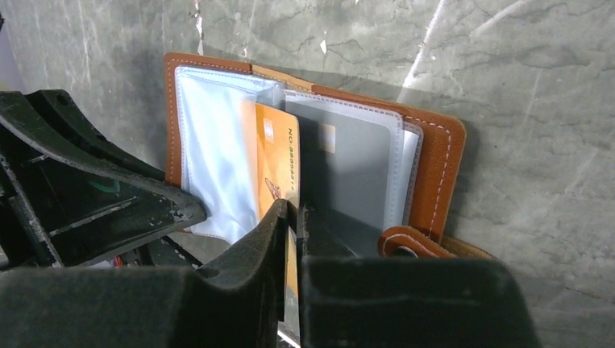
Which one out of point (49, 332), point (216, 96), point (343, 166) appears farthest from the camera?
point (216, 96)

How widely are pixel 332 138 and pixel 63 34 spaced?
0.337m

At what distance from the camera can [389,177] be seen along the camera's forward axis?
0.391ft

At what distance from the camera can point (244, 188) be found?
181 millimetres

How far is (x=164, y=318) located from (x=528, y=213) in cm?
10.4

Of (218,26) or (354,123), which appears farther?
(218,26)

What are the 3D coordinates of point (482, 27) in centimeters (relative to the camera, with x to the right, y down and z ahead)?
(4.8, -4.0, 9.3)

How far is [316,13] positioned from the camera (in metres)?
0.129

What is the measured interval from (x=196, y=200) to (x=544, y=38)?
173mm

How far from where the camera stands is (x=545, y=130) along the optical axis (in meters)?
0.091

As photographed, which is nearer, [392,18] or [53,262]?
[392,18]

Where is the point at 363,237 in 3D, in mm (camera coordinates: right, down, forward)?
(22, 24, 136)

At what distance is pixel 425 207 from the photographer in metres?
0.115

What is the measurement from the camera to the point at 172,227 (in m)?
0.198

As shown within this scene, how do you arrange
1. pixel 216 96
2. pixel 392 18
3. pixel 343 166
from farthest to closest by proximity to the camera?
pixel 216 96 → pixel 343 166 → pixel 392 18

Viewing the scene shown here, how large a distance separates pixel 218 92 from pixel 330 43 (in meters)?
0.064

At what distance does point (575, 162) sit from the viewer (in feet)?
0.292

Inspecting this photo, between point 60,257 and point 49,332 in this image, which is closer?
point 49,332

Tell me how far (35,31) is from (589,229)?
519 millimetres

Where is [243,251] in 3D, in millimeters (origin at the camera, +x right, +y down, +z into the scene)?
(-17, 20, 90)

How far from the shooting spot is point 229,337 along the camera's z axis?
4.8 cm

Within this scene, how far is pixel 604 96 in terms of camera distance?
0.081 metres

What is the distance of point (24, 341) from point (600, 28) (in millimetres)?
113
